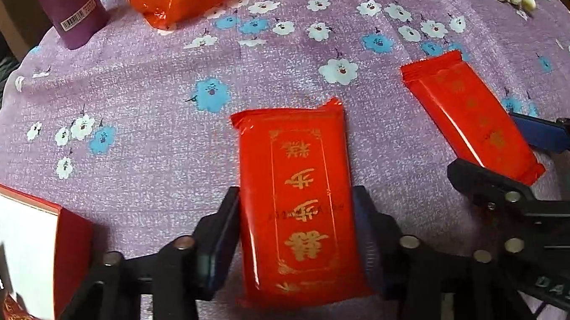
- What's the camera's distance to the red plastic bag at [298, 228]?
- 0.104 meters
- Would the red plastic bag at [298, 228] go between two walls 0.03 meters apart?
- no
